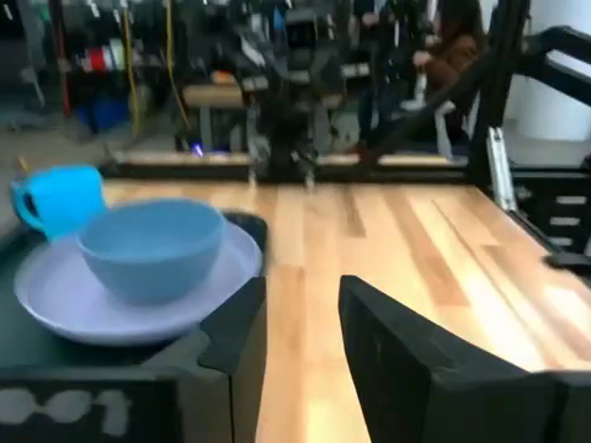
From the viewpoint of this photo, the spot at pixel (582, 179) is 0.753 metres away.
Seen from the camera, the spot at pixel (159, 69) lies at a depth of 3.978 metres.
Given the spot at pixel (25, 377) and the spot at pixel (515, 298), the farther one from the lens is the spot at pixel (515, 298).
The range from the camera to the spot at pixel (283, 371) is 0.338 metres.
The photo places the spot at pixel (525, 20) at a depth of 0.642 metres.
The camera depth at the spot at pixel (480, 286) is 0.466 metres.
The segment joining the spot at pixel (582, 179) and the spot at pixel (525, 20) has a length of 0.309 metres.
